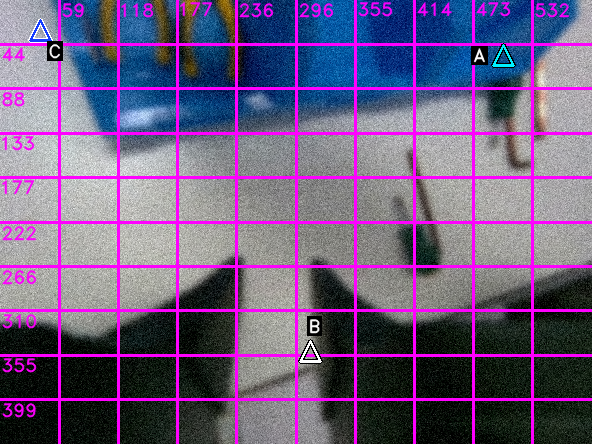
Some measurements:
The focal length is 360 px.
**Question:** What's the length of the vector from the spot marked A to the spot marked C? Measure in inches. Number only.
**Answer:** 18.7

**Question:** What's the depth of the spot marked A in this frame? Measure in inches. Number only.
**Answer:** 16.6

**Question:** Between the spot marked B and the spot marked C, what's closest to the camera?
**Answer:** spot marked C

